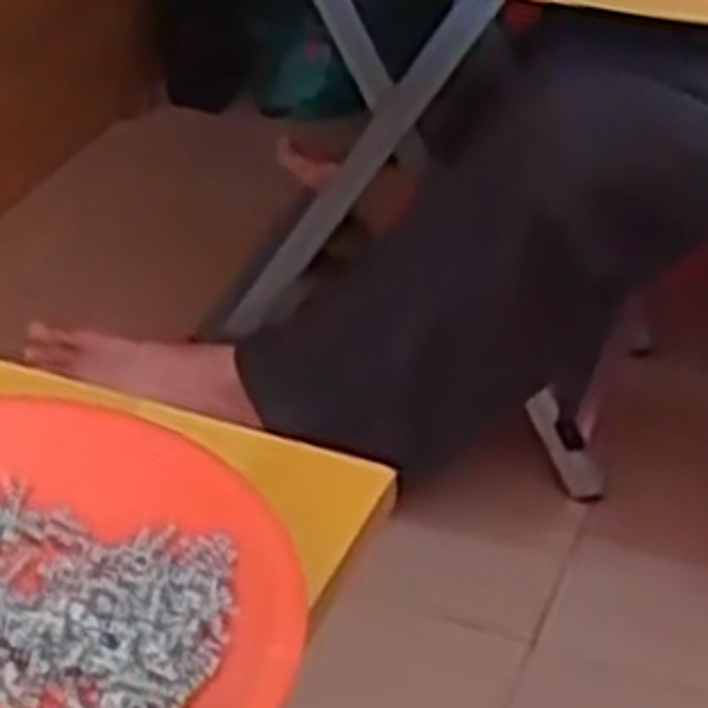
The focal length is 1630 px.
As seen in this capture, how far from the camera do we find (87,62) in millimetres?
1833

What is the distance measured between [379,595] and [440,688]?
85 mm

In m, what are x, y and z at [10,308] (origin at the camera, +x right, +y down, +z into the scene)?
(-0.360, -0.047, 1.678)

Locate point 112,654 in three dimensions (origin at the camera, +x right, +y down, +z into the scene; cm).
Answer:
(-6.7, 8.3, 44.9)

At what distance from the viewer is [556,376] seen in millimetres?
1286

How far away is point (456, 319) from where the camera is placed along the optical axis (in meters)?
1.260

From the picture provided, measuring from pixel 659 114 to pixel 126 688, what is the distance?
66.5cm

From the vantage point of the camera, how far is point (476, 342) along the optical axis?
127.0cm

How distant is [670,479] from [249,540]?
42.32 inches

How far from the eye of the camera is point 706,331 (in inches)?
57.87

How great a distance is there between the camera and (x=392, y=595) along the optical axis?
1.229 m

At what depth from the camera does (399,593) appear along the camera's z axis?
1.231 metres

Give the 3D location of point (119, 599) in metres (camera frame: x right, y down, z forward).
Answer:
(-0.067, 0.071, 0.465)

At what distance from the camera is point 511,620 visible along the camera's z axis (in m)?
1.226

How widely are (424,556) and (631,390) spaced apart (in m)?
0.324

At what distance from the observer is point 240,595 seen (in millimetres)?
463
